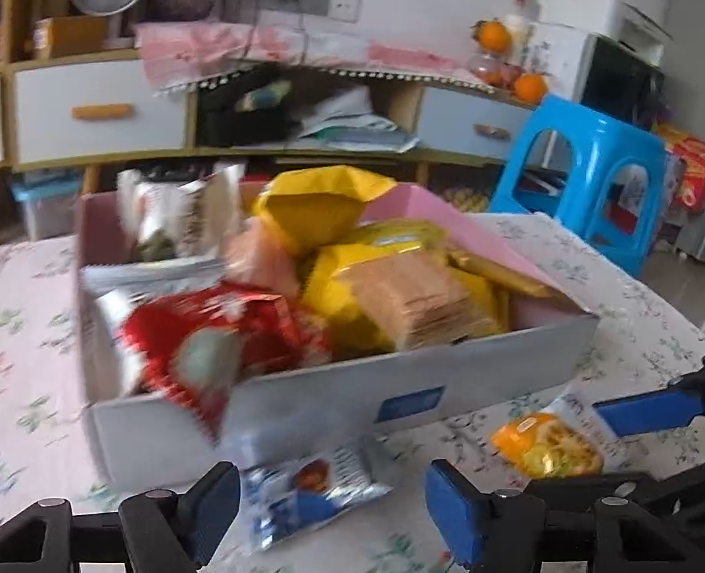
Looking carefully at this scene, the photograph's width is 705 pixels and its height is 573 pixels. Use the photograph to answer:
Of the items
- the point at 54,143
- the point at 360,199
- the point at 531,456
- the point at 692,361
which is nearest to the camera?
the point at 531,456

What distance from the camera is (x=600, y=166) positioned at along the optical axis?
98.6cm

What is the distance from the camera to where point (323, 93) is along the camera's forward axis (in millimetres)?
1130

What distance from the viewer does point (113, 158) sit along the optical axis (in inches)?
36.50

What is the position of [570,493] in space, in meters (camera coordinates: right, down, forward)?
(0.075, 0.068, 0.144)

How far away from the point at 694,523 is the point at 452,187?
4.802 ft

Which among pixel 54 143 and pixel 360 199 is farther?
pixel 54 143

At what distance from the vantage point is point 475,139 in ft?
4.195

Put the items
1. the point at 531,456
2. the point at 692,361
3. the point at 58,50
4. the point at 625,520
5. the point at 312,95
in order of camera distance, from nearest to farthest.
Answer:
the point at 625,520
the point at 531,456
the point at 692,361
the point at 58,50
the point at 312,95

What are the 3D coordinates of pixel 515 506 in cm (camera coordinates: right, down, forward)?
(3.4, 4.4, 9.0)

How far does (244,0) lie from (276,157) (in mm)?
457

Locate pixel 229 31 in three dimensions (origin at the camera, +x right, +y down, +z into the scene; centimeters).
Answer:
(-25.8, -56.4, 94.5)

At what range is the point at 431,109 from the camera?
118.1cm

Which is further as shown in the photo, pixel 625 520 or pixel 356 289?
pixel 356 289

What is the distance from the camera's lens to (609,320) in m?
0.359

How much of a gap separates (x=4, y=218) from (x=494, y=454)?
1165 millimetres

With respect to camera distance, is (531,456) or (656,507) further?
(531,456)

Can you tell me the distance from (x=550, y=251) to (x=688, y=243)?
1.756m

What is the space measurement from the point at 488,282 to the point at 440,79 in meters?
1.021

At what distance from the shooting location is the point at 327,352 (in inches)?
7.46

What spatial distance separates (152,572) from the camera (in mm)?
63

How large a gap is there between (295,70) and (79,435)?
101.8 cm

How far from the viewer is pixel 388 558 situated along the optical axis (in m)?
0.154
